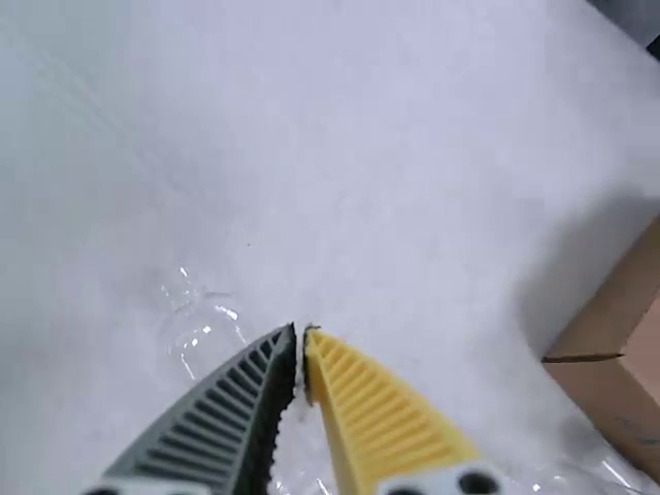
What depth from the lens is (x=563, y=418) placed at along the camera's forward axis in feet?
0.79

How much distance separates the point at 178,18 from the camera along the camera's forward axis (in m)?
0.26

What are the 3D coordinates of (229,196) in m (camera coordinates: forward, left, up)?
(0.236, 0.051, 0.027)

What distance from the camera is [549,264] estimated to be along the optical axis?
10.63 inches

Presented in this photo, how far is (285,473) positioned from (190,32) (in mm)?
235

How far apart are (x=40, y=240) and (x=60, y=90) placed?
0.08 metres

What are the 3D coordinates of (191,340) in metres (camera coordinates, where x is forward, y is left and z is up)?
(0.211, 0.063, -0.041)

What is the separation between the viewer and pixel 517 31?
0.33m

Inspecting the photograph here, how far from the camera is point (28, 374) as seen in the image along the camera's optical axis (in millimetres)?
192

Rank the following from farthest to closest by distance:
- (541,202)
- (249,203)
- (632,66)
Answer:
(632,66)
(541,202)
(249,203)

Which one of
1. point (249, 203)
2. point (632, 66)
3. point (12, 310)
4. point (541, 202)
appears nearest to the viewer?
point (12, 310)

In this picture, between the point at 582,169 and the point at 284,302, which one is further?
the point at 582,169

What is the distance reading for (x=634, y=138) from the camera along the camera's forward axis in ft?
1.05

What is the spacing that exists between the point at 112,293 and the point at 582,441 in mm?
241

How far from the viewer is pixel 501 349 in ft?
0.81

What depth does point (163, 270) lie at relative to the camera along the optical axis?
0.22 meters

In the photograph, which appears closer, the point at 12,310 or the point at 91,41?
the point at 12,310

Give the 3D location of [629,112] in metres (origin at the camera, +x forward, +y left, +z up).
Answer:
(0.326, -0.209, 0.096)

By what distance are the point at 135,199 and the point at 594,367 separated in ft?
0.75

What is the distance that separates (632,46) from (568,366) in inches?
10.47

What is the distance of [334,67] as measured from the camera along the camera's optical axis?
0.28 metres

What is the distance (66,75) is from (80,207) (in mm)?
73

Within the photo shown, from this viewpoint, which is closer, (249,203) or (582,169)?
(249,203)
